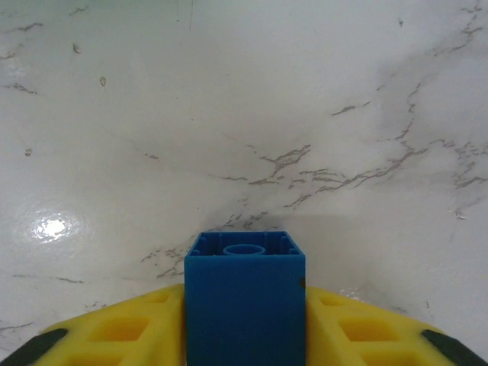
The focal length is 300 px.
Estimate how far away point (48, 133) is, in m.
0.10
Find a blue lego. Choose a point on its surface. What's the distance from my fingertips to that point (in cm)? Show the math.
Where the fingertips would meet: at (245, 301), depth ≈ 9.3 cm
Blue lego: at (245, 277), depth ≈ 7.9 cm
Ahead = object depth - fingertip depth = 7.9 - 9.3 = -1.4 cm
Right of the fingertips ≈ 0.0 cm
Down from the fingertips ≈ -1.2 cm
Straight-line distance = √(ahead² + right² + down²) = √((-1.4)² + 0.0² + (-1.2)²) = 1.8 cm
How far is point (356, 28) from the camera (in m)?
0.11
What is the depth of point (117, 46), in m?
0.10
